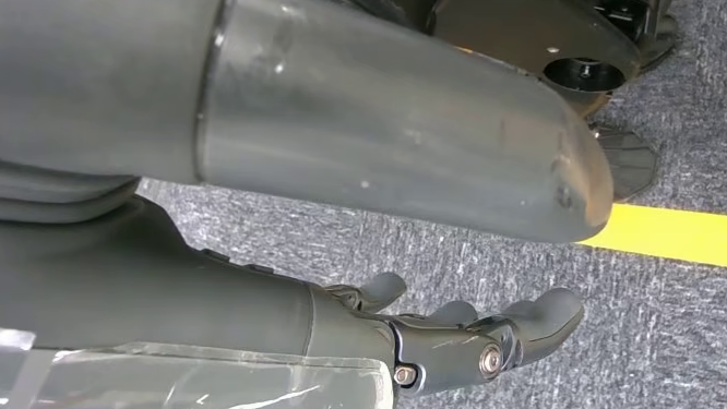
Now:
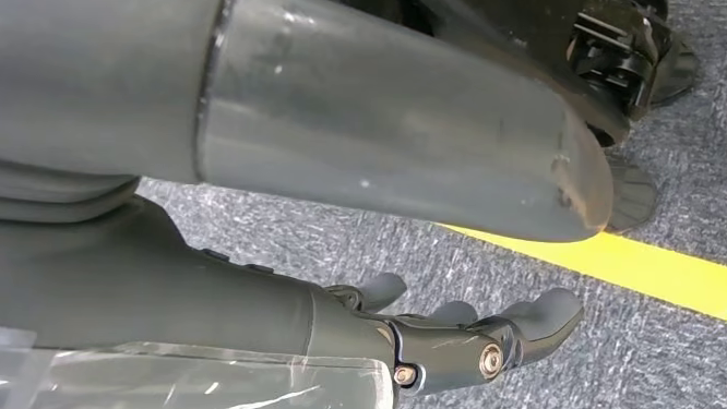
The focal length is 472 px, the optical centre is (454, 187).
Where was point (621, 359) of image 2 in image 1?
[646, 325]
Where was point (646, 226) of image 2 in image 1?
[650, 189]
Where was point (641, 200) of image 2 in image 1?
[641, 164]
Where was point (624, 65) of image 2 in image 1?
out of view
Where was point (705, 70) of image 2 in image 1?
[684, 30]
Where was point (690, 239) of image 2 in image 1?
[696, 196]
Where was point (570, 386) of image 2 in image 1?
[599, 361]
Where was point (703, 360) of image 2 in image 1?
out of view
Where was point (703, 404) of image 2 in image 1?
out of view
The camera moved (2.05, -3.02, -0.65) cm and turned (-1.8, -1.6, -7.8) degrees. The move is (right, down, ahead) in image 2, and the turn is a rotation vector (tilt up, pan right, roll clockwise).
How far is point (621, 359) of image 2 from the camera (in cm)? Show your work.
Match in image 1: (646, 325)
Lens distortion: small
Without the rotation = (646, 325) rotated by (1.8, 1.6, 7.8) degrees = (640, 336)
Shift in y = 336 - 359 = -23 px
Pixels from centre = 336 - 187 = 149 px
Depth = (focal length * move down - pixels from centre * move ahead) / shift = (472 * (-3.02) - 149 * (-0.65)) / (-23) = (-1425.44 - (-96.85)) / (-23) = -1328.59 / (-23) = 57.8 cm
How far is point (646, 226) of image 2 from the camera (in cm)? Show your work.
Match in image 1: (650, 189)
Lens distortion: small
Without the rotation = (650, 189) rotated by (1.8, 1.6, 7.8) degrees = (664, 202)
Shift in y = 202 - 226 = -24 px
Pixels from centre = 202 - 187 = 15 px
Depth = (focal length * move down - pixels from centre * move ahead) / shift = (472 * (-3.02) - 15 * (-0.65)) / (-24) = (-1425.44 - (-9.75)) / (-24) = -1415.69 / (-24) = 59.0 cm
